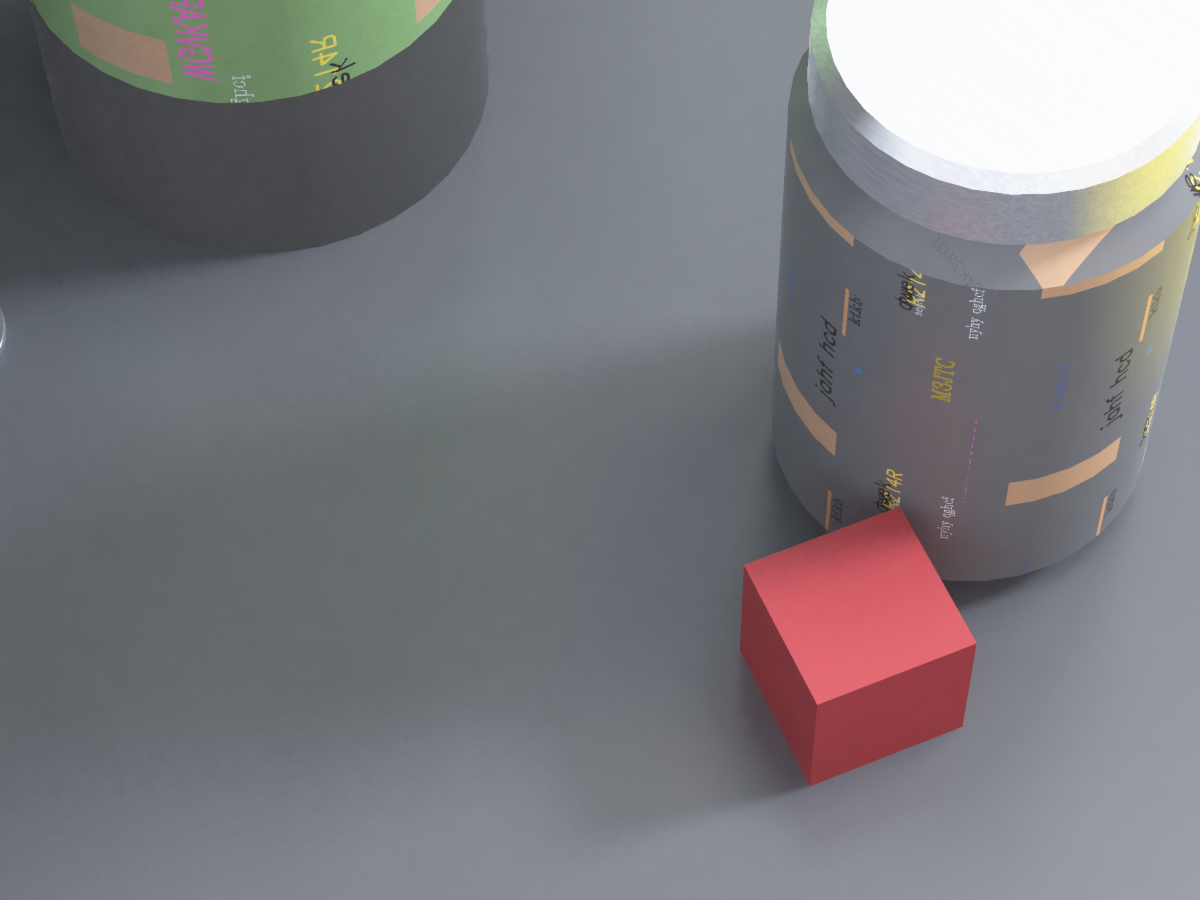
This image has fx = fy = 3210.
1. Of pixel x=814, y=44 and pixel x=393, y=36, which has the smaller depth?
Looks like pixel x=814, y=44.
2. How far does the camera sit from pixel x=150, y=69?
The camera is 505 millimeters from pixel x=150, y=69.
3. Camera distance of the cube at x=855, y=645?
The depth is 470 millimeters.
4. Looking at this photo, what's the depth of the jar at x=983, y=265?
434 millimeters or so.
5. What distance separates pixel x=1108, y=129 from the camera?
It's 423 millimeters away.
